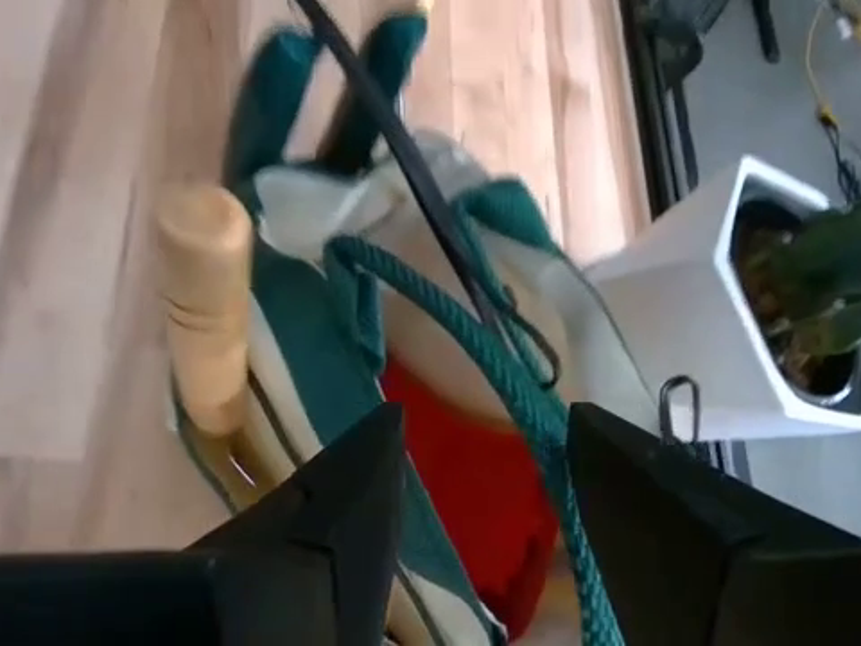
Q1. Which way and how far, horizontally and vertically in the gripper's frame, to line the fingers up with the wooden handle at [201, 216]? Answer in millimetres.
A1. left 52, then up 38

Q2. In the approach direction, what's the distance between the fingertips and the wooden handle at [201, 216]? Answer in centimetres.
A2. 0.5

